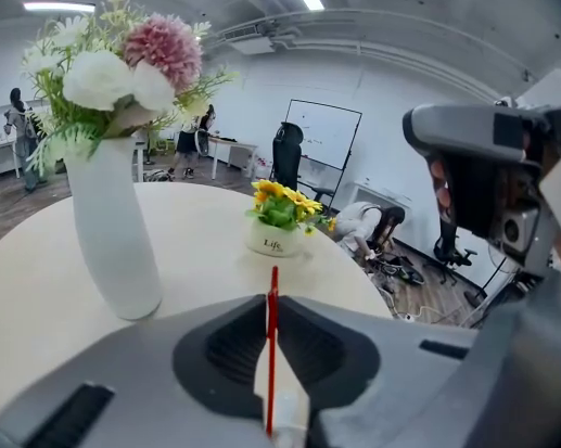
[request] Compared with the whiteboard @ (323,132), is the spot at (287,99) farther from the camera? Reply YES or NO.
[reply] YES
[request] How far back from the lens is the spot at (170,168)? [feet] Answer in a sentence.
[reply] The depth of the spot at (170,168) is 7.5 ft.
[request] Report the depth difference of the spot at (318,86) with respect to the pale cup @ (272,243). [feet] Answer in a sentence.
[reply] The depth gap between the pale cup @ (272,243) and the farther spot at (318,86) is 6.6 ft.
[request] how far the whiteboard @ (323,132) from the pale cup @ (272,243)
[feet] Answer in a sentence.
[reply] Taking depth into account, the whiteboard @ (323,132) and the pale cup @ (272,243) are 8.0 ft apart.
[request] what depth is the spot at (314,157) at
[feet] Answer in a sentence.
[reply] The camera is separated from the spot at (314,157) by 7.9 ft.
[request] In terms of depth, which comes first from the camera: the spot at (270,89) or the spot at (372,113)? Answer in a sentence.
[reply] For the spot at (270,89) versus the spot at (372,113), closer to the camera is the spot at (372,113).
